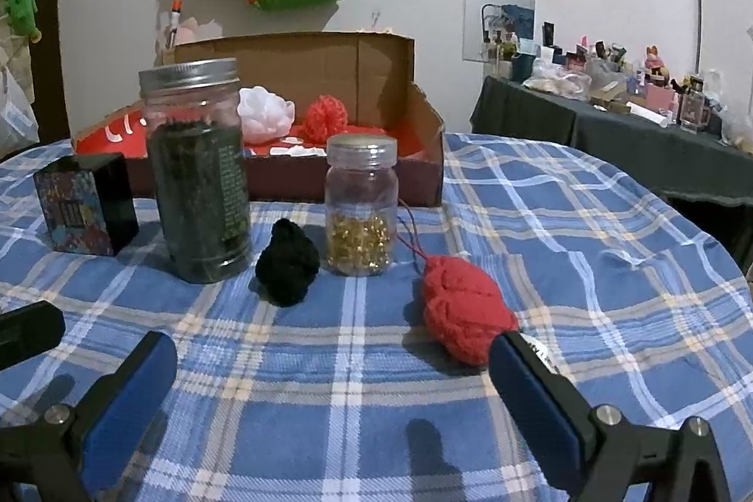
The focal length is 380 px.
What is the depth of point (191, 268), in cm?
21.7
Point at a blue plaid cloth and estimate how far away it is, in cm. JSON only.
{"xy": [318, 454], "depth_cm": 12.3}
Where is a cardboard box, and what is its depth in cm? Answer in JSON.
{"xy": [366, 69], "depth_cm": 50.3}
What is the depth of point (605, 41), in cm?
115.5
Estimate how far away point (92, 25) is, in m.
1.25
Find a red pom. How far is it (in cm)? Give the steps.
Position in the image: (324, 119)
Edge pixels: (303, 131), (344, 105)
Size in the image = √((344 − 303)² + (131 − 105)²) = 49 px
True size ≈ 6.2 cm
Distance = focal length × true size / size in the image = 380 × 6.2 / 49 = 48.1 cm
